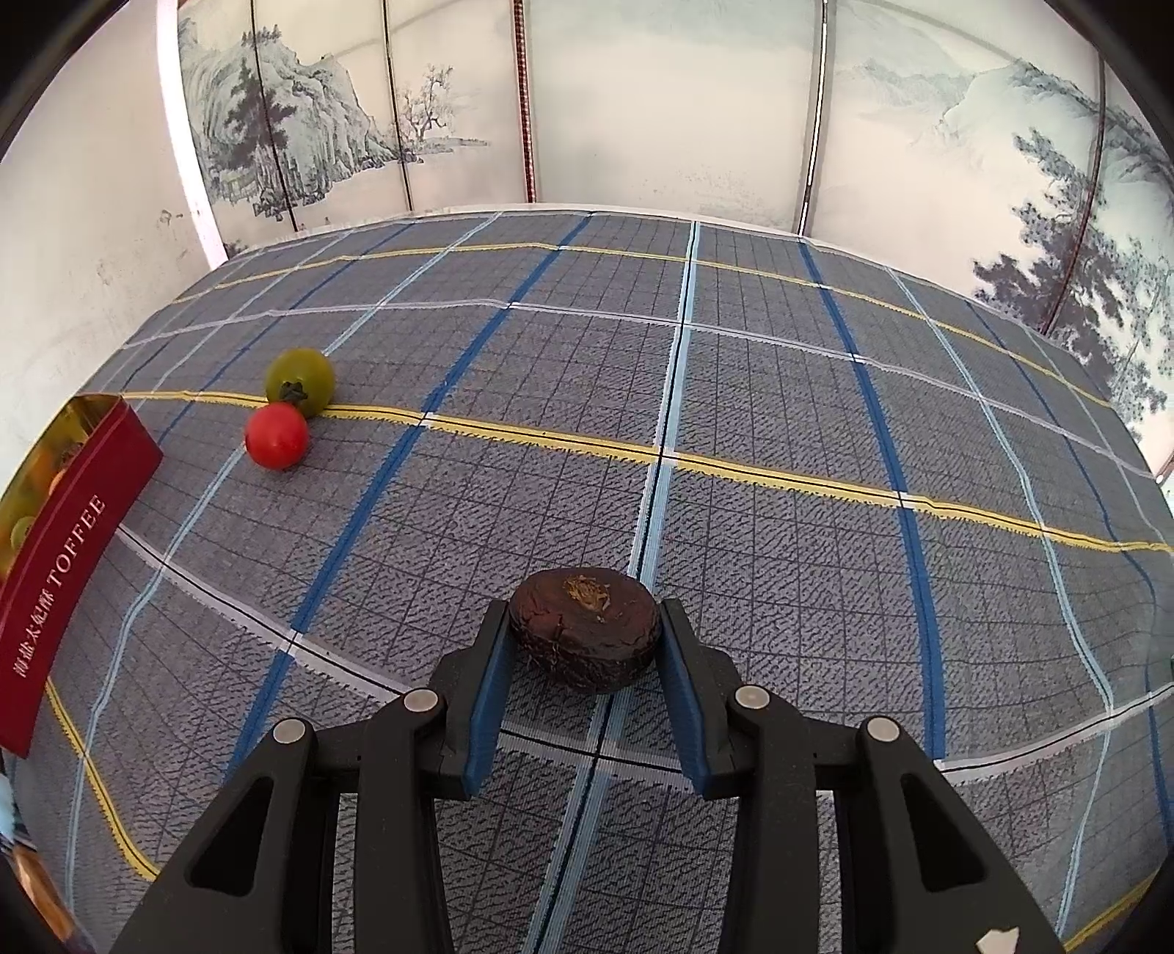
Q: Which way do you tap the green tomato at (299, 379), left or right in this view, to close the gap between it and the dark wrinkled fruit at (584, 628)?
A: right
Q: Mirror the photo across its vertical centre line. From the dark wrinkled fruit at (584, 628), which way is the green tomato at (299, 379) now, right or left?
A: right
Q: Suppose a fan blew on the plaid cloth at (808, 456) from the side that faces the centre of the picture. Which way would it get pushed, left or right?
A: right
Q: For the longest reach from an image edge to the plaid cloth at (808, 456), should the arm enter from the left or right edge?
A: left
